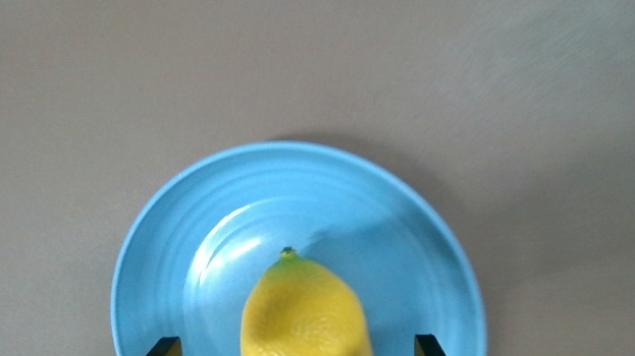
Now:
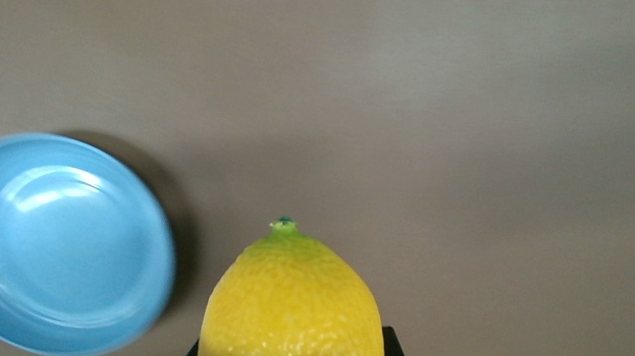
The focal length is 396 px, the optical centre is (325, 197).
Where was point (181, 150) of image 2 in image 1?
[463, 138]
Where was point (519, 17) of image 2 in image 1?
out of view
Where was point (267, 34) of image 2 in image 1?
out of view
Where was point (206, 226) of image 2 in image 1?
[522, 261]
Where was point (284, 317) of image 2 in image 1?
moved
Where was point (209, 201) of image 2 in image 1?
[523, 217]
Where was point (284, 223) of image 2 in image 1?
moved
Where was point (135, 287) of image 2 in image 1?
out of view
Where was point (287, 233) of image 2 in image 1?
moved
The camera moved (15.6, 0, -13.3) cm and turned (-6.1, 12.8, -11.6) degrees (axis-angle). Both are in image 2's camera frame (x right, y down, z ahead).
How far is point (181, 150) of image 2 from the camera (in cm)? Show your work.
Match in image 1: (463, 138)
Lens distortion: small
Corrected for the turn = (463, 138) rotated by (6.1, -12.8, 11.6) degrees = (384, 118)
Parallax in x = 384 − 181 = 203 px
Pixels from centre = 384 − 325 = 59 px
Depth = (focal length × move right − pixels from centre × move ahead) ÷ parallax = (396 × 15.6 − 59 × (-13.3)) ÷ 203 = (6177.6 − (-784.7)) ÷ 203 = 6962.3 ÷ 203 = 34.3 cm
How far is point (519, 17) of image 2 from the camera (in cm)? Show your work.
Match in image 1: out of view, so can't triangulate
Depth by eye ≈ 31.9 cm
